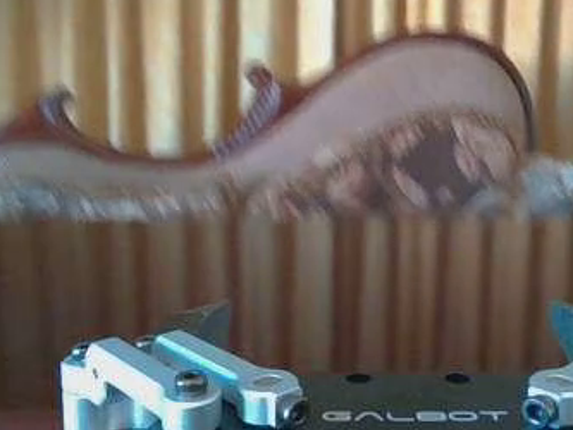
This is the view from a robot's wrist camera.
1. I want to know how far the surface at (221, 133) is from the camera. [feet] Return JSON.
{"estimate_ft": 8.1}
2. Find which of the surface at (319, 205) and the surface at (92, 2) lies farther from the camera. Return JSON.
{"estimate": "surface at (92, 2)"}
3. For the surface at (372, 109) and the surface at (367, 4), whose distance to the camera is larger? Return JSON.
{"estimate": "surface at (367, 4)"}
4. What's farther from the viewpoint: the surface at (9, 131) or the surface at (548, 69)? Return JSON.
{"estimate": "surface at (548, 69)"}
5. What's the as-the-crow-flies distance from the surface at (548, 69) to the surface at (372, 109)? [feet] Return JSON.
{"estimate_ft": 3.2}
